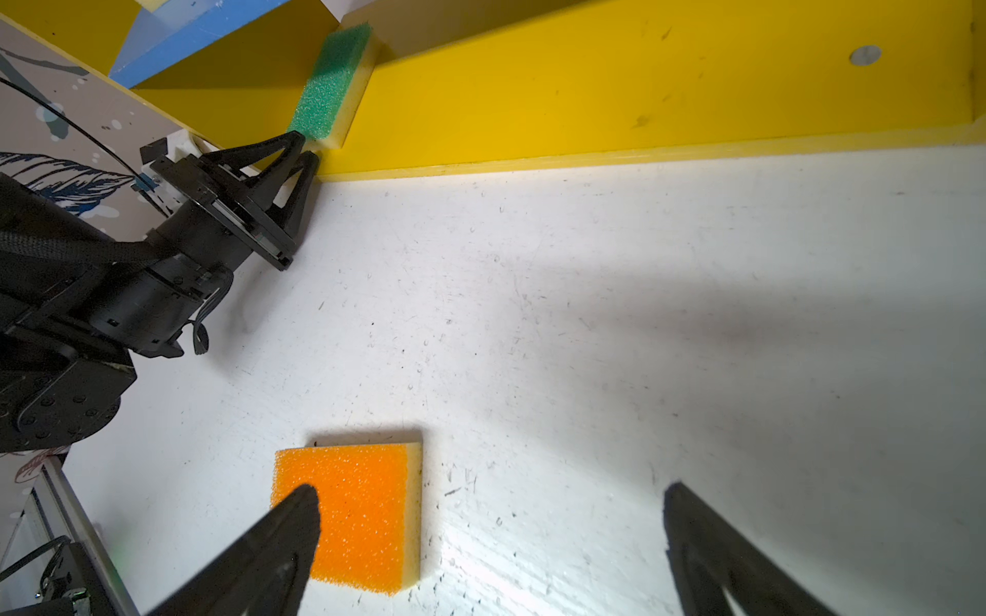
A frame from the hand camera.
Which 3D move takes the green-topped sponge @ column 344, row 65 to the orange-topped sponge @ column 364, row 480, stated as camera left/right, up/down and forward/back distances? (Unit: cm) right by 6.4 cm / down by 30.9 cm / back by 12.2 cm
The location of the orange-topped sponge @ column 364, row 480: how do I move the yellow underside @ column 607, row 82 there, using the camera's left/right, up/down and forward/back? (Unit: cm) left by 14.5 cm / down by 22.3 cm / back by 0.1 cm
